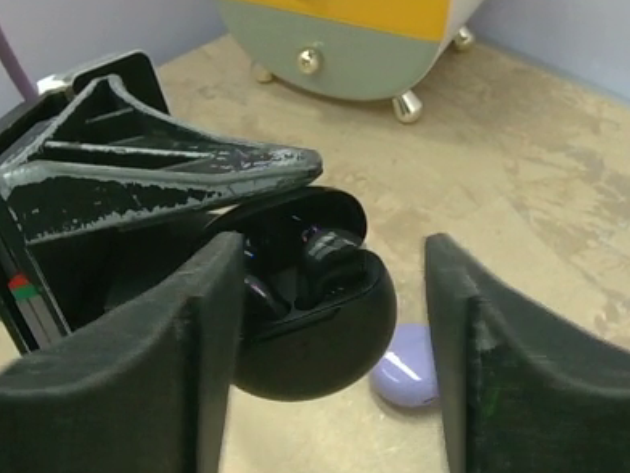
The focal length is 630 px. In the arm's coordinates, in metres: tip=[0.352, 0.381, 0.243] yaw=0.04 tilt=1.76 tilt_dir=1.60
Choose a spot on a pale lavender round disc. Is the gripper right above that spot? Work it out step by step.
Pale lavender round disc: at (404, 380)
Going straight down, the gripper lands at: (335, 262)
Offset right in the picture: about 0.020 m
Offset up in the picture: about 0.091 m, after correcting for the viewing angle (in raw pixels, the point is below the landing spot)
Picture right, in the arm's axes = (cos(yaw), sin(yaw)) = (cos(0.04), sin(0.04)) = (0.999, 0.040)
Picture up, in the arm's axes = (-sin(yaw), cos(yaw)) = (-0.040, 0.999)
Move = offset right * picture right + offset up * picture up = 0.020 * (0.999, 0.040) + 0.091 * (-0.040, 0.999) = (0.016, 0.092) m
Target = tip + move = (0.352, 0.381) + (0.016, 0.092) = (0.368, 0.473) m
Distance to move = sqrt(0.016^2 + 0.092^2) = 0.093 m
Lined up (within 0.02 m)? 0.093 >= 0.02, so no
